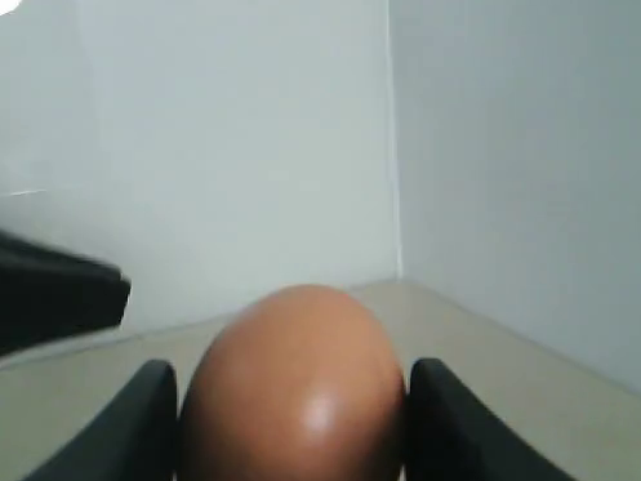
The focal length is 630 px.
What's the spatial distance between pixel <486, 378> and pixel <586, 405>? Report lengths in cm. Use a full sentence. The 3D distance between pixel <486, 378> and pixel <586, 405> comes to 8 cm.
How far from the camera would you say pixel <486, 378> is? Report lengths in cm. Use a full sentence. The depth of pixel <486, 378> is 58 cm.
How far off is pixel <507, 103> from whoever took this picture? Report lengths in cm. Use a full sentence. Seen from the camera, pixel <507, 103> lies at a depth of 61 cm.
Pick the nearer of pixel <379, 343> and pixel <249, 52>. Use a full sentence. Looking at pixel <379, 343> and pixel <249, 52>, what sits nearer the lens is pixel <379, 343>.
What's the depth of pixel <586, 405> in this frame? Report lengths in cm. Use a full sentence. Measured from the camera, pixel <586, 405> is 53 cm away.
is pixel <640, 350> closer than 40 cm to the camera no
